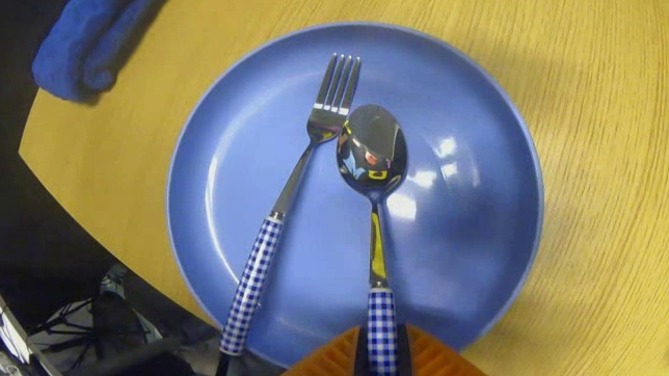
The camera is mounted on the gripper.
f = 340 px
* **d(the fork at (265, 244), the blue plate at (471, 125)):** 5.1 in
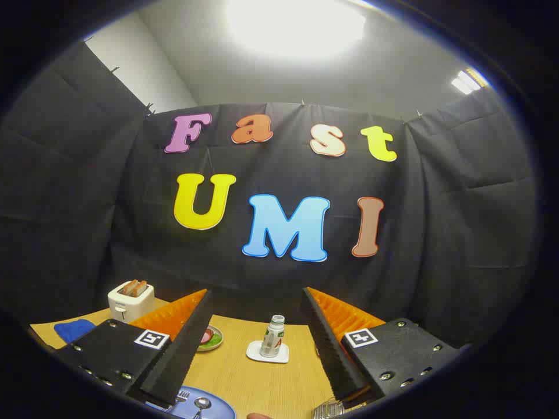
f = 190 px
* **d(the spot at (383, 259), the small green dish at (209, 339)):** 29.3 in
